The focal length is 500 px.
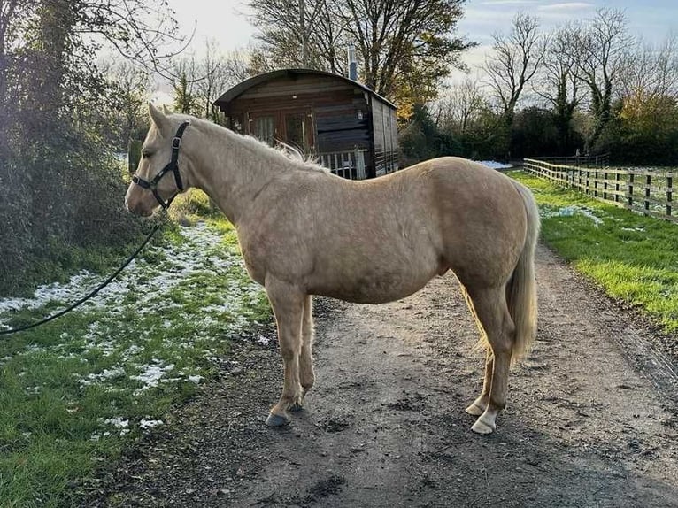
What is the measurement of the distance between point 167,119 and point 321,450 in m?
2.53

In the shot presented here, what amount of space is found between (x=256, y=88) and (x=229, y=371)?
13.7 m

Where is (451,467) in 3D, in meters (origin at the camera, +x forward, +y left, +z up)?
(2.96, -0.66, -1.26)

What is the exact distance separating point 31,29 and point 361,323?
229 inches

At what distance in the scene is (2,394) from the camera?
12.0 feet

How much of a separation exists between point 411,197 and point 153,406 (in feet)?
7.80

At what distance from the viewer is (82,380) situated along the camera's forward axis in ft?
13.4

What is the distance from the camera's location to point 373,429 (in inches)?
134

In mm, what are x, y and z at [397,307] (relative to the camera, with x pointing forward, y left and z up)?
(6375, -745, -678)

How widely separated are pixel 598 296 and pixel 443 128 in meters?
37.7

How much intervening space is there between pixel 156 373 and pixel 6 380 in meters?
1.09

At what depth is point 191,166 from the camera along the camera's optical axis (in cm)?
374

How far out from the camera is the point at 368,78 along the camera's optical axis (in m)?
29.7

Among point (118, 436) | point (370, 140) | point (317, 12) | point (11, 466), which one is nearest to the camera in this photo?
point (11, 466)

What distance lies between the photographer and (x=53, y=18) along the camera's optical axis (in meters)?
6.77

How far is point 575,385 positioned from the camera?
13.0 feet

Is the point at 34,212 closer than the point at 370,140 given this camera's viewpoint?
Yes

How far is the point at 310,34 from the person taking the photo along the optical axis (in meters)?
26.2

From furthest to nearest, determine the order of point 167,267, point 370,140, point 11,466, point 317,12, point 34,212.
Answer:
point 317,12 > point 370,140 > point 167,267 > point 34,212 > point 11,466

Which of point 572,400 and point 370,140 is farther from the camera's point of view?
point 370,140

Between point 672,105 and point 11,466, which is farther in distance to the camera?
point 672,105

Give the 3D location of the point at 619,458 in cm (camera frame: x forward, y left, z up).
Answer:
(297, -165, -121)

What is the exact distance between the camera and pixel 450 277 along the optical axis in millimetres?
8062
